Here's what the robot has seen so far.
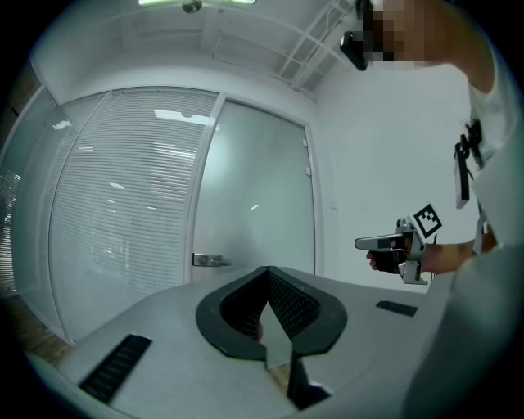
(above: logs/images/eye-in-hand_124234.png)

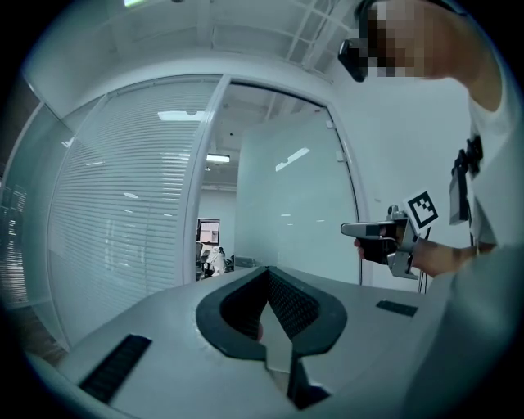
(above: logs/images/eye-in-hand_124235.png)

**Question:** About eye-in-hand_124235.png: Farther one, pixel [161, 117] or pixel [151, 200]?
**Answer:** Looks like pixel [161, 117].

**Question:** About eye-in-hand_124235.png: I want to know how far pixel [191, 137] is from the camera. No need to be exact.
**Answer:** 54 cm, roughly.

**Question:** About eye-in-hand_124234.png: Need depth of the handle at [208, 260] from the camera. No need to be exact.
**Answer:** 62 cm from the camera.

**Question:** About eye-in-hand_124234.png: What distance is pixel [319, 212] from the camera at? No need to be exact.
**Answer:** Looks like 95 cm.

